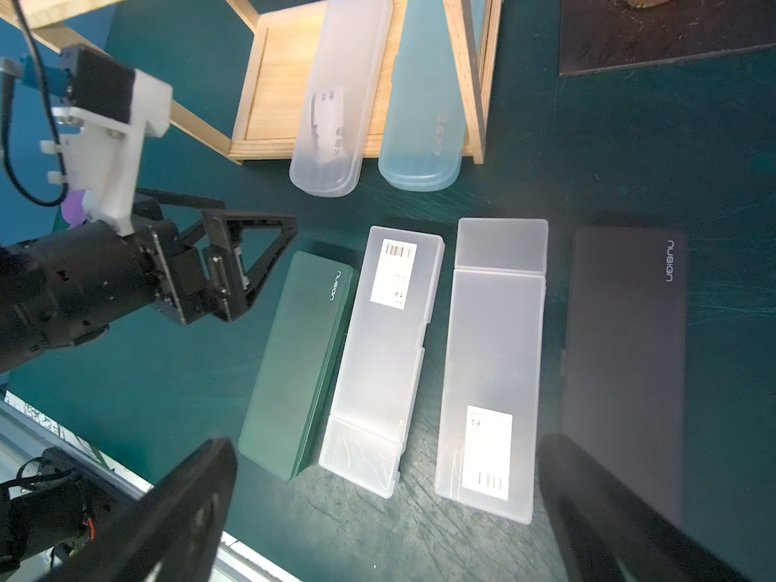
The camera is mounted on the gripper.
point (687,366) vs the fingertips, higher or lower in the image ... higher
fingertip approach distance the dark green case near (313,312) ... 8.4 inches
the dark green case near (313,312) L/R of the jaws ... left
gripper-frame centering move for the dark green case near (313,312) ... left 2.6 inches, down 3.3 inches
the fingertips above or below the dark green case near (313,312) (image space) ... below
